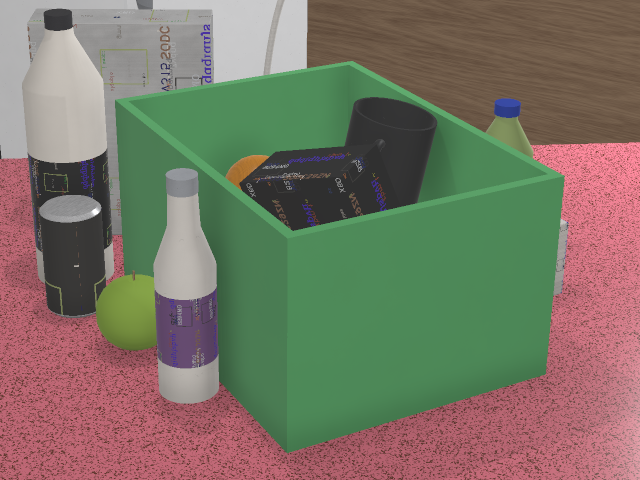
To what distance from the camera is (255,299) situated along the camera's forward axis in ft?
4.108

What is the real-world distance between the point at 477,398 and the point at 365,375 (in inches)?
5.59

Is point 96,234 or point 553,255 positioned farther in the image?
point 96,234

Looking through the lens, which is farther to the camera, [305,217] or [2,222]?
[2,222]

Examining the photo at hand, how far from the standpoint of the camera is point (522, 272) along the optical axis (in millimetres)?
1321

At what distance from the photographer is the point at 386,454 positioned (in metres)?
1.260

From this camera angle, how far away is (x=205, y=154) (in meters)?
1.550

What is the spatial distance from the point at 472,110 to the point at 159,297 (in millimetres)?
3279

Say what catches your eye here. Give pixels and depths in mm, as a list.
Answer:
- box [322, 185]: 1325 mm

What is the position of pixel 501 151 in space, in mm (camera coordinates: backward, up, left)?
(-1364, 89, -182)

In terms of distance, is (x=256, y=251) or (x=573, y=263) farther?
(x=573, y=263)

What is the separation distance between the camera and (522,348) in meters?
1.362

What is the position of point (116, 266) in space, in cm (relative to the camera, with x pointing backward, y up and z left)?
(-160.5, -3.1, 24.0)

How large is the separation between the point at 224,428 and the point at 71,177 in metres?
0.366

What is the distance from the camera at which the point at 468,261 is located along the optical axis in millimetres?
1280

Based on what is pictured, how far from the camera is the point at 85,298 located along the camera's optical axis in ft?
4.851

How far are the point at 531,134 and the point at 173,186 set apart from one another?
10.656ft

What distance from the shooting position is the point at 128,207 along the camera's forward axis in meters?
1.512
